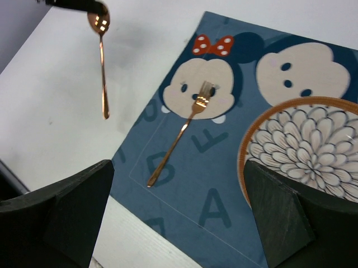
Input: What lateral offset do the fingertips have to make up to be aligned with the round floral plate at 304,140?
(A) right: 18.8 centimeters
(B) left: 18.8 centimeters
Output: (A)
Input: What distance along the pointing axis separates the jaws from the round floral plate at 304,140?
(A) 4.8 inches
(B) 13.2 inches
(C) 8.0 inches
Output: (A)
